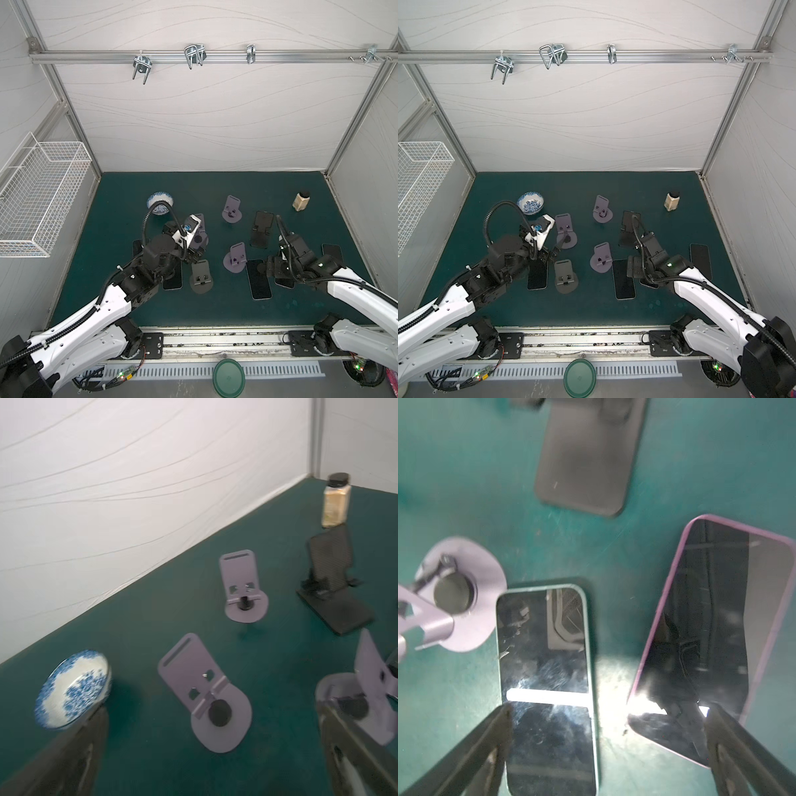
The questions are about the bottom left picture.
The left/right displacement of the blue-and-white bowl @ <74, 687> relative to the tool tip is 23.5 centimetres left.
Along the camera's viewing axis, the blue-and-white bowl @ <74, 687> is 39.0 centimetres out.
